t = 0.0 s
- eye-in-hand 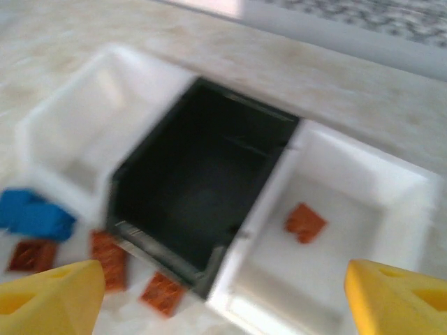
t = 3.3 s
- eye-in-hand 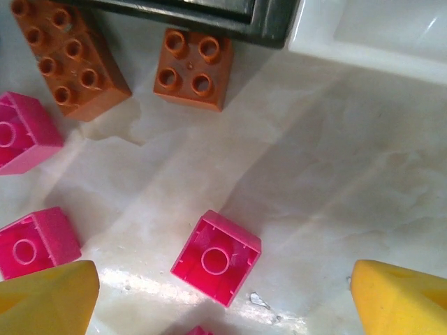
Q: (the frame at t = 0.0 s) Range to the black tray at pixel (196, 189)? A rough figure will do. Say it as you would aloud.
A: three hundred nine millimetres
